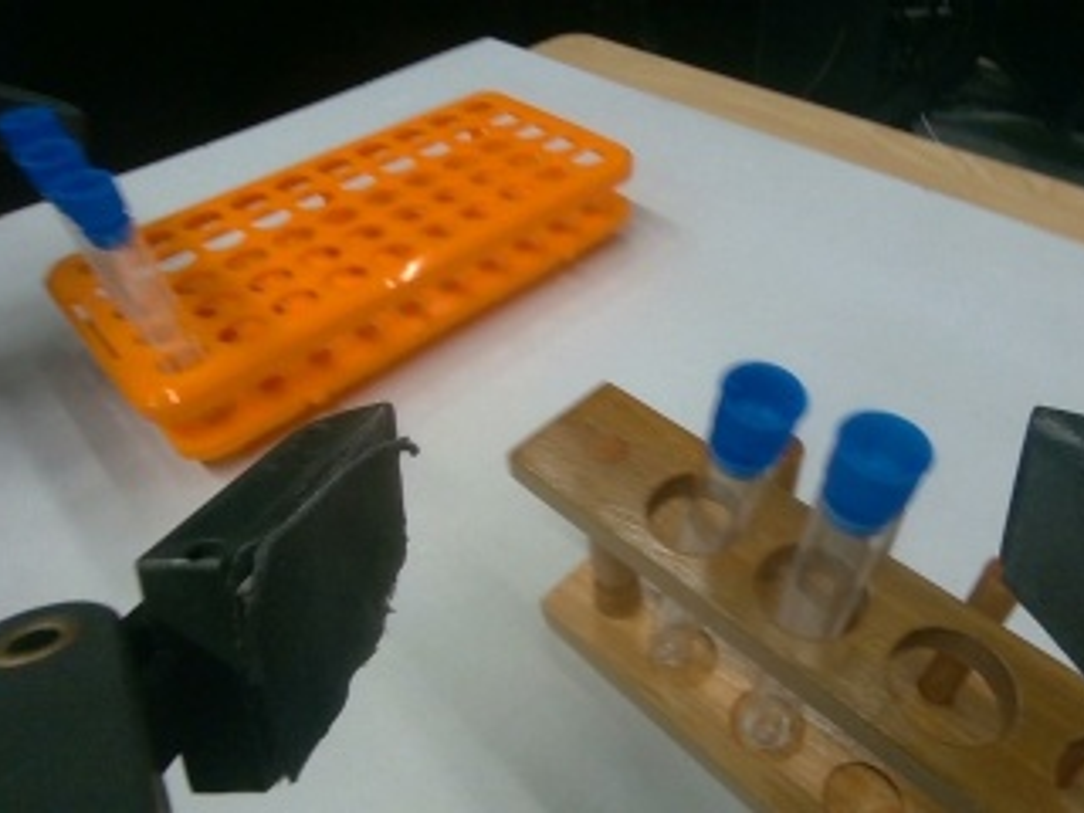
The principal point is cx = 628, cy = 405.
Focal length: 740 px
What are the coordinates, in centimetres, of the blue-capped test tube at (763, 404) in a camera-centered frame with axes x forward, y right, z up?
[13.8, 2.5, 0.0]
